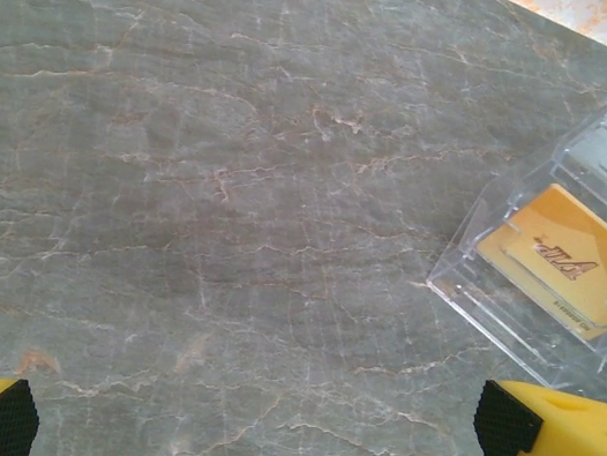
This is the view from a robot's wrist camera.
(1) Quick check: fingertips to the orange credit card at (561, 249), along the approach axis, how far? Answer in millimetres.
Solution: Approx. 157 millimetres.
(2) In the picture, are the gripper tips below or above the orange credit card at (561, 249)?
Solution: Below.
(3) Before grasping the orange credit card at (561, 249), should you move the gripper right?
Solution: yes
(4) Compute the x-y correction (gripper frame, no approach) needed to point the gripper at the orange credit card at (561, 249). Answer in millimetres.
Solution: Right by 172 millimetres, then down by 47 millimetres.
